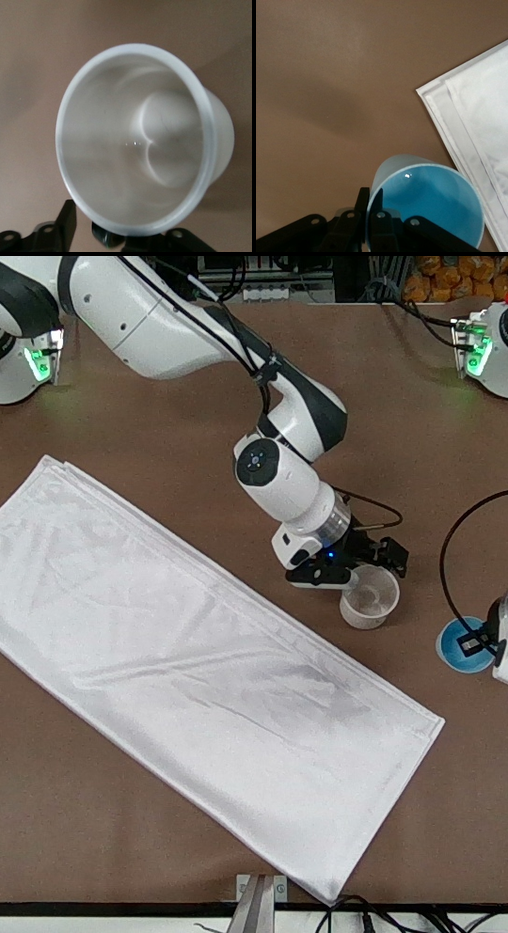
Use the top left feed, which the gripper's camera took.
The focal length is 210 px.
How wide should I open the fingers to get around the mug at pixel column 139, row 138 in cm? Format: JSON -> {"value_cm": 9}
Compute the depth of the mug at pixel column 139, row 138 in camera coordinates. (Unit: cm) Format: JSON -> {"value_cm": 18}
